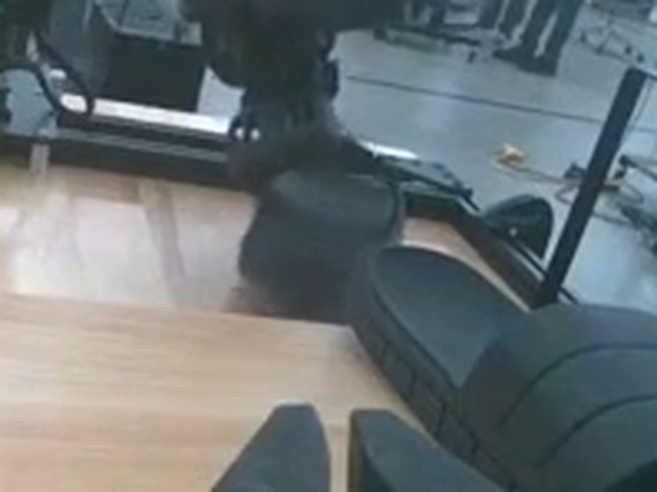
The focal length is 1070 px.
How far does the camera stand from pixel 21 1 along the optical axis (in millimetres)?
691

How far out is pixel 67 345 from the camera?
40.0 centimetres

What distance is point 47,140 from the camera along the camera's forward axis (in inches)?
27.67

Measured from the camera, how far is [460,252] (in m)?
0.741

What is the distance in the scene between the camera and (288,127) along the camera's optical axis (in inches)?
21.94

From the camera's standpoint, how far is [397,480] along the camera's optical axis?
8.6 cm

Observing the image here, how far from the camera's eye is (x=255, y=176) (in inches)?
22.97

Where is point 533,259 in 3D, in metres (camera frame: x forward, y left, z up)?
(0.719, -0.131, -0.009)

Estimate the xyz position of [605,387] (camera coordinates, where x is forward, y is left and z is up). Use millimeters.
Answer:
(375, -93, -49)

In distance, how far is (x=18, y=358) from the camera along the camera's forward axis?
1.252 feet

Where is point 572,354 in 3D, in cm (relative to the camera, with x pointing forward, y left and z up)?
(38.7, -8.5, -3.9)

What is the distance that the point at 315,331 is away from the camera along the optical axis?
1.558 feet

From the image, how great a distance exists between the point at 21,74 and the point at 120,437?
48.0 centimetres
